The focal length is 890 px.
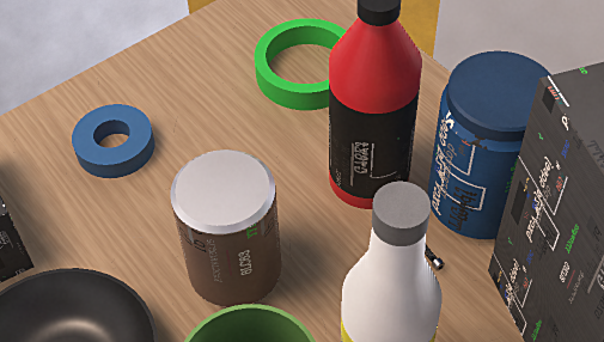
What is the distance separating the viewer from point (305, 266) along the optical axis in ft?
2.33

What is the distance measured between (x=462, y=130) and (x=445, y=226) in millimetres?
121

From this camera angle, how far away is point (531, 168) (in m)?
0.57

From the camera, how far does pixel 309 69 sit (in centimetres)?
84.3

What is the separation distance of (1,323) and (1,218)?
80 mm

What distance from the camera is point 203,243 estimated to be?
616mm

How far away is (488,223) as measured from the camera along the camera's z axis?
695 mm

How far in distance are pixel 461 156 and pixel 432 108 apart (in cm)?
16.8

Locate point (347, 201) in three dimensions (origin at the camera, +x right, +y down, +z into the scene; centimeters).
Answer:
(3.8, 2.5, 74.3)

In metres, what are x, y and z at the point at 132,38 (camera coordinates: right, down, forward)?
(-0.244, -0.190, 1.277)

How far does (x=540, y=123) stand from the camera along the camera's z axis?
54.4 cm

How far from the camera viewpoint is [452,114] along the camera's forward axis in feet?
2.09

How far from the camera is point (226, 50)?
0.86 meters
